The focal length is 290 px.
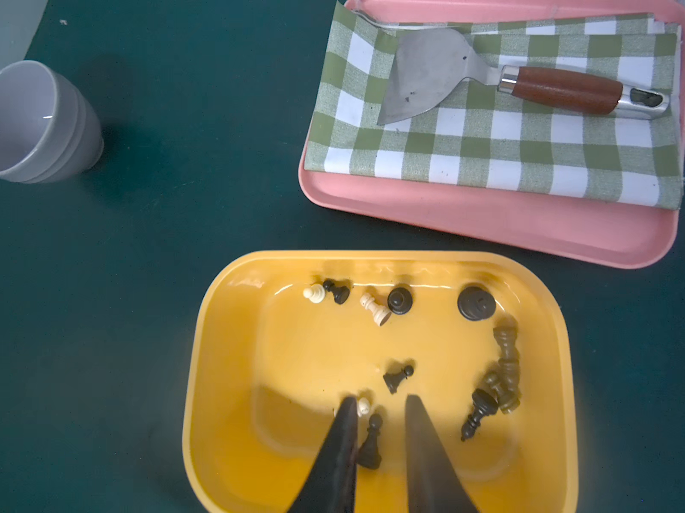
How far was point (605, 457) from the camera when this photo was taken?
0.193 meters

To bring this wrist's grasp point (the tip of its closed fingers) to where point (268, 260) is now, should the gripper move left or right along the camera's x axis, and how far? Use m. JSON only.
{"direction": "left", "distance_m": 0.063}

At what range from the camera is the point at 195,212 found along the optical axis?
330 millimetres

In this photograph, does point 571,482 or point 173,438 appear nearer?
point 571,482

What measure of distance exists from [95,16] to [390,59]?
0.429 metres

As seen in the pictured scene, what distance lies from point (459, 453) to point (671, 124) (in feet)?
0.944

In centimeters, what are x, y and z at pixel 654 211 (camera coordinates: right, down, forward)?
(23.8, -3.2, 19.5)

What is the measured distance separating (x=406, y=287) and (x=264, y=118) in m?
0.232

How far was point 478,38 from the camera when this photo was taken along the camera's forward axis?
0.249 m

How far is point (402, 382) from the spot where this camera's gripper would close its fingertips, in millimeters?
151

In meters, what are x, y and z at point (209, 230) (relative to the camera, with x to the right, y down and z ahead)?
(-0.139, -0.026, 0.321)

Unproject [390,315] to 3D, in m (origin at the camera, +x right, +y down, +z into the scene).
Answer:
(0.043, 0.047, 0.244)

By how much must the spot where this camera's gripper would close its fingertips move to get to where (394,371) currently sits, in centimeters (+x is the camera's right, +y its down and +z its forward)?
(3.4, 4.0, 14.1)

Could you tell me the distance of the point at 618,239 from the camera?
0.200m

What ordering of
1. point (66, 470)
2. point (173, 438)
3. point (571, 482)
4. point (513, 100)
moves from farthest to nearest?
1. point (66, 470)
2. point (173, 438)
3. point (513, 100)
4. point (571, 482)

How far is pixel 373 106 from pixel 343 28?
0.065 meters

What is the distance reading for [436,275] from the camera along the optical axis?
212 mm

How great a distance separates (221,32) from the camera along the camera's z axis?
360mm

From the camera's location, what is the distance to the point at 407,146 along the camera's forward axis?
0.252 meters

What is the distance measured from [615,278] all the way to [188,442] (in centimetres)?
33.3

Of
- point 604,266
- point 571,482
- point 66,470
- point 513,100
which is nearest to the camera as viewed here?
point 571,482

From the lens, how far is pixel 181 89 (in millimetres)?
363

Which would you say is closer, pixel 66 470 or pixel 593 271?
pixel 593 271

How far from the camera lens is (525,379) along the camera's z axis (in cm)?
19.9

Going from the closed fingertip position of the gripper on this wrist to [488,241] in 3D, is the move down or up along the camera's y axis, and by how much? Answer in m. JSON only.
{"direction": "up", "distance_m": 0.061}

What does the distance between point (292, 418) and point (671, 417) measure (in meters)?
0.286

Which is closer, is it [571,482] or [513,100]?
[571,482]
